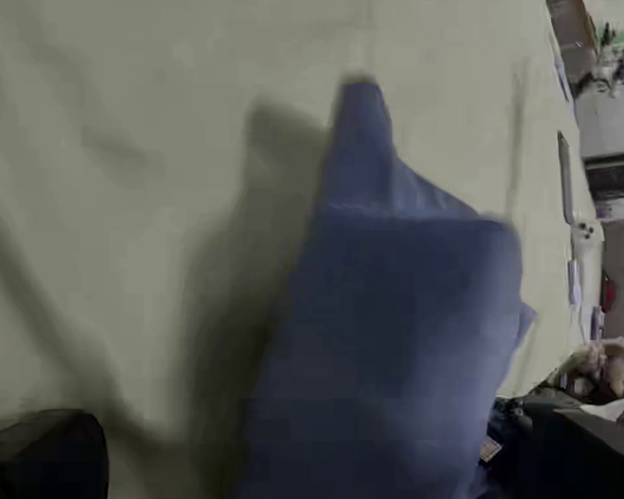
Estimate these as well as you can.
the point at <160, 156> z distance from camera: 0.091 metres
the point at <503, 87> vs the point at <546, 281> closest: the point at <503, 87>
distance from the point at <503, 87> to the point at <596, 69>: 4.378 metres
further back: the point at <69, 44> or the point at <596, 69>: the point at <596, 69>
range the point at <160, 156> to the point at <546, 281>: 0.483 metres
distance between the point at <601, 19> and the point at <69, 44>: 5.800 metres
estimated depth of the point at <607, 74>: 2.859 metres
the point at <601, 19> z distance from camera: 3.267 metres
